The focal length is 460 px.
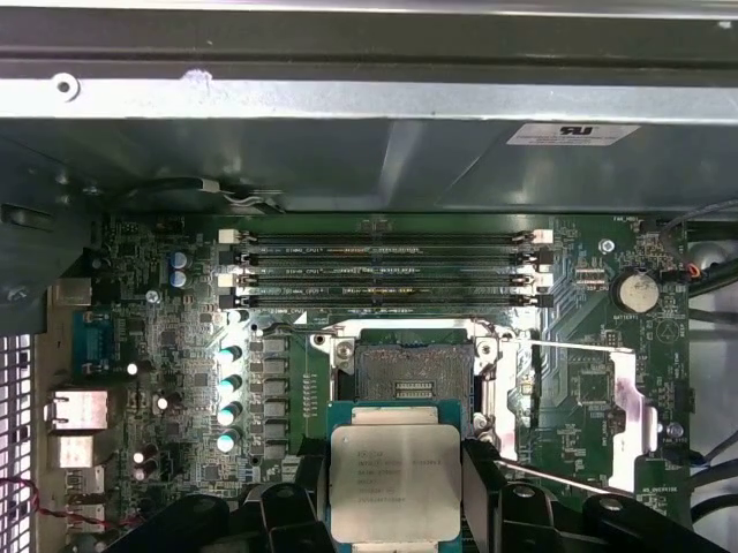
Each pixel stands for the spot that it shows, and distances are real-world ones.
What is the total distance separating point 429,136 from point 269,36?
0.178 ft

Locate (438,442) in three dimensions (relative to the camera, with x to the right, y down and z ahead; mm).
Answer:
(24, 53, 151)

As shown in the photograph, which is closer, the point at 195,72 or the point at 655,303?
the point at 195,72

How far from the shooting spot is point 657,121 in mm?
84

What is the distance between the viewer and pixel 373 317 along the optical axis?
229 mm

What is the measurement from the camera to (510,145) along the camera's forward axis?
0.13 metres

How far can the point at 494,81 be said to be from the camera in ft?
0.27

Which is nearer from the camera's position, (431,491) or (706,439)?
(431,491)

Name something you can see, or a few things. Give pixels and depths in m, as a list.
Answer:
- metal load plate (624, 398): 0.184 m
- motherboard (163, 334): 0.227 m
- cpu (394, 485): 0.150 m

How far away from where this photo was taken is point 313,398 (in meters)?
0.23

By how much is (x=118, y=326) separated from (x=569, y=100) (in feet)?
0.73

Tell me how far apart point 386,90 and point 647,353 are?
0.22 m

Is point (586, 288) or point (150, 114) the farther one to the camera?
point (586, 288)

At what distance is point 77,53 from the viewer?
0.08 metres

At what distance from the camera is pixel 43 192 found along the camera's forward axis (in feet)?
0.50

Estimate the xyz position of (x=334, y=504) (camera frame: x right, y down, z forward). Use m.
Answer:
(-0.011, 0.073, 0.150)

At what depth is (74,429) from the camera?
201mm

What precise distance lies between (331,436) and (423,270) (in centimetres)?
10.5
